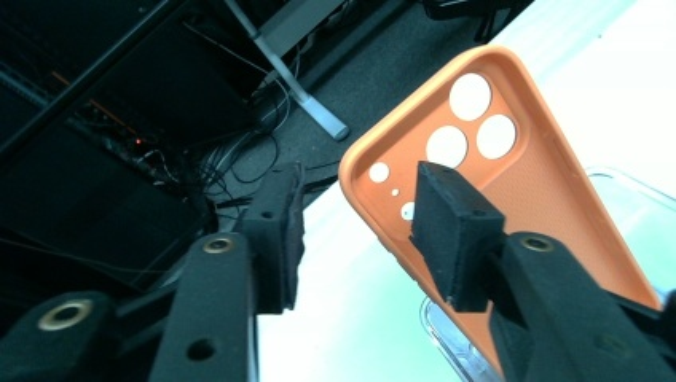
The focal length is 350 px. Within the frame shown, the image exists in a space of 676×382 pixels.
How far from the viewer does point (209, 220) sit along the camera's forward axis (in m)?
1.411

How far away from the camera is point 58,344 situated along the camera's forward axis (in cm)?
5.1

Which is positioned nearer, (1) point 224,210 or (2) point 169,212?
(2) point 169,212

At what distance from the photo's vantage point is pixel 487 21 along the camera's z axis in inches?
48.95

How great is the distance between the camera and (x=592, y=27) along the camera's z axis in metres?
0.288

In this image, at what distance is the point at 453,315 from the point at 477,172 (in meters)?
0.057

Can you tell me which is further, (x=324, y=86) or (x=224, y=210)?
(x=324, y=86)

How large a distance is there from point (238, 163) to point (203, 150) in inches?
9.69

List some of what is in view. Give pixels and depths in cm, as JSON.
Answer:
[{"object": "orange phone case", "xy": [510, 174], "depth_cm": 14.3}]

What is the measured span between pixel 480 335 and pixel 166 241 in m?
1.386

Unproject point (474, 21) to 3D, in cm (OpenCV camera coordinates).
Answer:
(54.3, -66.5, 134.8)

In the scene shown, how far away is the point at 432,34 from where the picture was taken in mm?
1433

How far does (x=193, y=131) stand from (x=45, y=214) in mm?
703

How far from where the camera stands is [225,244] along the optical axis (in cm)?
7.4

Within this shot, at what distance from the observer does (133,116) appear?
1.539 meters

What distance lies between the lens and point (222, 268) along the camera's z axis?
67 mm

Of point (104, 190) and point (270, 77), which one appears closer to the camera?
point (104, 190)

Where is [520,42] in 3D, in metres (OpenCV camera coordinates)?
(0.172, -0.139, 0.320)
